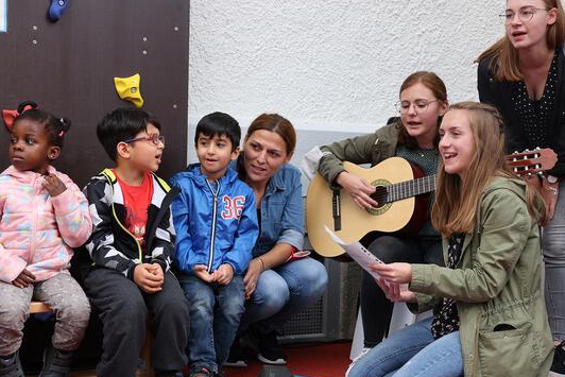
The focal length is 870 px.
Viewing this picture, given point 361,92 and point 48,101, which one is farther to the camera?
point 361,92

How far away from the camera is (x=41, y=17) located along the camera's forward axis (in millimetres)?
2998

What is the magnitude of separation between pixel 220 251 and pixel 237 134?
43 centimetres

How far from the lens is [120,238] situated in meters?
2.86

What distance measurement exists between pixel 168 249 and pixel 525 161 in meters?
1.21

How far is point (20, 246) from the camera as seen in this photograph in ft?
9.00

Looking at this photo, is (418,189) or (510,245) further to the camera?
(418,189)

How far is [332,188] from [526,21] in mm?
962

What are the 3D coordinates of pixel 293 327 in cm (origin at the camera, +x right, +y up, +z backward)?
(5, -59, -367)

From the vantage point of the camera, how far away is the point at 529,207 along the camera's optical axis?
8.36 feet

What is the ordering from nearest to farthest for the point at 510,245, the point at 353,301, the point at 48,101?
the point at 510,245
the point at 48,101
the point at 353,301

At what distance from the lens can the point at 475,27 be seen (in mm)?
4273

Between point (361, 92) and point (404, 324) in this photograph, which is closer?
point (404, 324)

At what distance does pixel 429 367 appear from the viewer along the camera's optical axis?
2494mm

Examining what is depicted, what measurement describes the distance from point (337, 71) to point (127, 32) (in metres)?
1.12

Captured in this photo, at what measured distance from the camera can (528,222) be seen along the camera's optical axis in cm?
251

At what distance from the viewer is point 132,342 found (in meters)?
2.63

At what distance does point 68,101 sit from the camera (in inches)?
121

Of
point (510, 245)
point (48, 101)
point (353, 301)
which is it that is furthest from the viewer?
point (353, 301)

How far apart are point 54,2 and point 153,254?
94 centimetres

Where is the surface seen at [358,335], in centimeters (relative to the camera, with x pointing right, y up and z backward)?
(29, -57, -335)

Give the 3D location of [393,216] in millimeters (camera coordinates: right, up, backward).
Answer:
(411, -102, -3213)

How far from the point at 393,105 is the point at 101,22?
60.3 inches
